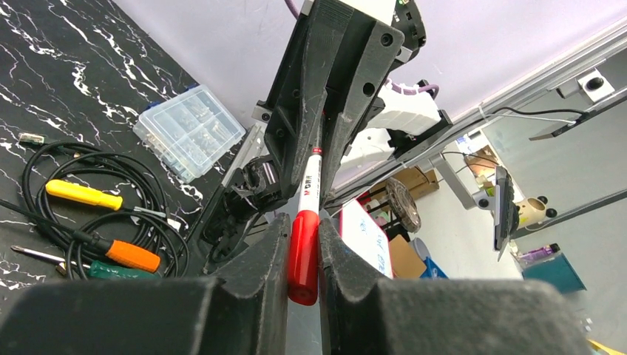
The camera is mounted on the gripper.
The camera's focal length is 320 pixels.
Prompt: Give me the range from the camera to point (482, 95). Answer in millimeters.
Response: Approximately 706mm.

Prompt: Looking at this photo, is point (176, 271) or point (611, 105) farther from where the picture was taken?
Response: Point (611, 105).

Prompt: Work out how far point (503, 140) is from the camera's viewpoint. Answer in millimeters.
Response: Approximately 3230mm.

Prompt: Okay, point (121, 258) versus point (566, 211): which one's closer to the camera?
Response: Point (121, 258).

